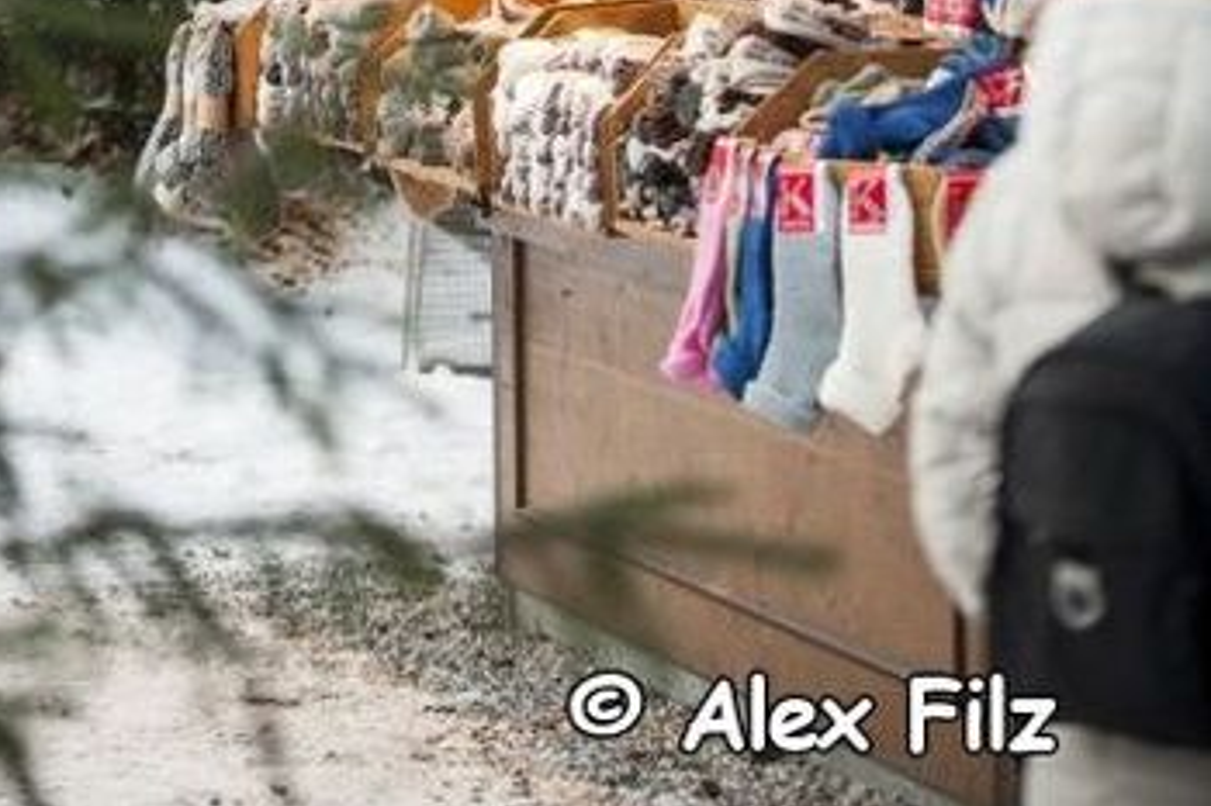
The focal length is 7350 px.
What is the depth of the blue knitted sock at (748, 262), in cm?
1084.7
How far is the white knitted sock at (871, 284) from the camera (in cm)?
1039.3
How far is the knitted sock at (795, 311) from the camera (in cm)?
1065.7
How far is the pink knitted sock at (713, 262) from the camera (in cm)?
1102.5
